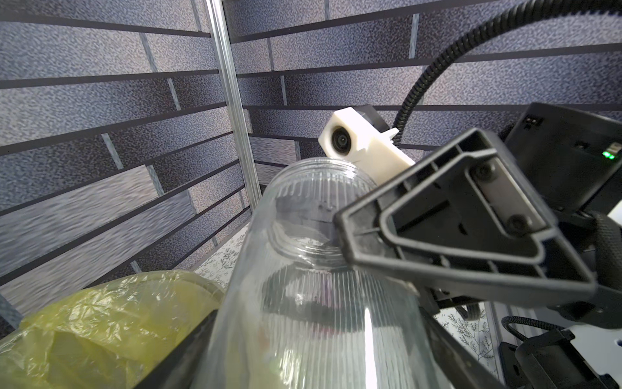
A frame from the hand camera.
the yellow bag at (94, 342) less than 6 inches from the end effector fingertips
1) Yes
2) No
2) No
